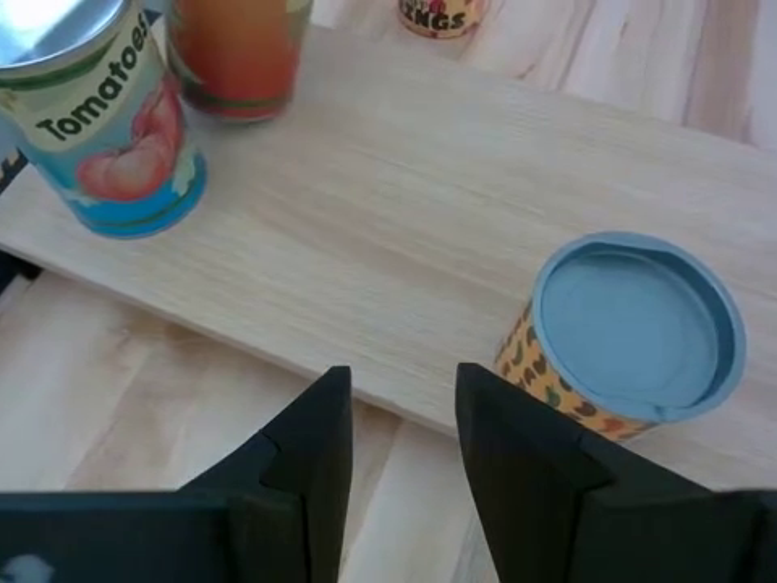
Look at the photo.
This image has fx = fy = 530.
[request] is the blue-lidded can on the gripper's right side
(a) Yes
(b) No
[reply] a
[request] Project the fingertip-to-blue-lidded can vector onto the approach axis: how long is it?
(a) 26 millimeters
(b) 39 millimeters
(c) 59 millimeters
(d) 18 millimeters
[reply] c
